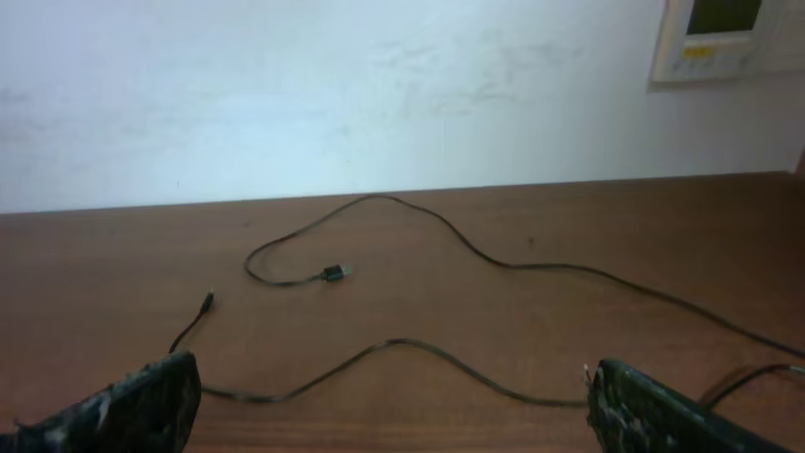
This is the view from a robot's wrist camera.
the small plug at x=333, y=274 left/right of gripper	left
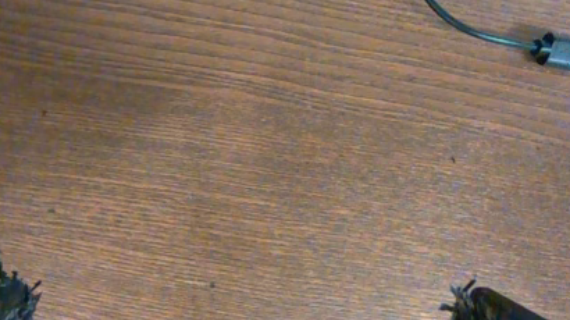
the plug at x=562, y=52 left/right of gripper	right
